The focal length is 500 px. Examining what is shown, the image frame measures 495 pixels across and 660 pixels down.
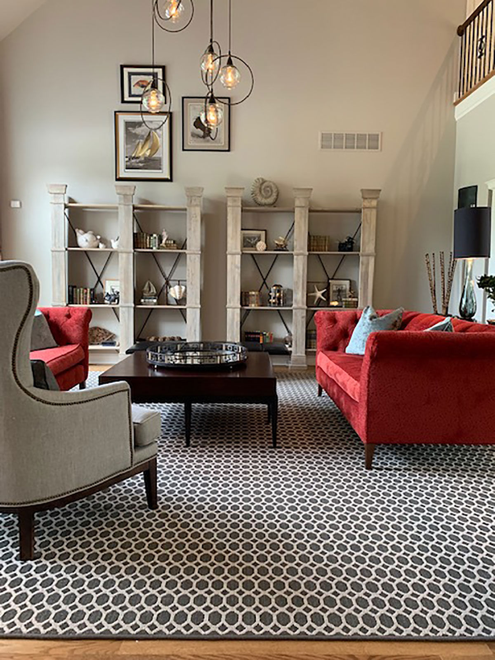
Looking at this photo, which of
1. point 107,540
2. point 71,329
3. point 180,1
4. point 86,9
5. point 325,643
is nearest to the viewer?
point 325,643

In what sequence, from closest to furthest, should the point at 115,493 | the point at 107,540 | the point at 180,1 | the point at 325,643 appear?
the point at 325,643, the point at 107,540, the point at 115,493, the point at 180,1

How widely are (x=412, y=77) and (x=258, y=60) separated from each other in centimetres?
192

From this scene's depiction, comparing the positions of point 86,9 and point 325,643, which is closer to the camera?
point 325,643

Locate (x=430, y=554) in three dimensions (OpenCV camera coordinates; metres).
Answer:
(0.74, 0.90, 2.02)

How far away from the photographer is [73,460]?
2004 millimetres

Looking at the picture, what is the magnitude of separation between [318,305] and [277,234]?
41.1 inches

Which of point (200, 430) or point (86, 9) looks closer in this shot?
point (200, 430)

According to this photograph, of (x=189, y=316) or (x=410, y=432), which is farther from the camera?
(x=189, y=316)

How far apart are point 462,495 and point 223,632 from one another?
5.14ft

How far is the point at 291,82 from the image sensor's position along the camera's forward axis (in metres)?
6.21

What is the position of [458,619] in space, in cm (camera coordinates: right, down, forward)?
(69, 94, 164)

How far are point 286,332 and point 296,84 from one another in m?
3.09

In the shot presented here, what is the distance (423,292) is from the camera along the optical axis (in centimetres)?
646

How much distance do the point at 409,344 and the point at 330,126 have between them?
4.40 meters

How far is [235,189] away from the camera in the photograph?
19.5ft

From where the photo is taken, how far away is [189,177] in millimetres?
6320

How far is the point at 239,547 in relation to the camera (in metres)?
2.06

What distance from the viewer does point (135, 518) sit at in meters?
2.29

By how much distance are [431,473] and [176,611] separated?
1792mm

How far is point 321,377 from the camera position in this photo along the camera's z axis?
171 inches

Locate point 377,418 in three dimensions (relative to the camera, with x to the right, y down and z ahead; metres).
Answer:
(0.75, 0.51, 2.89)

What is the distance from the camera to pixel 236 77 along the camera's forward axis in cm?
350
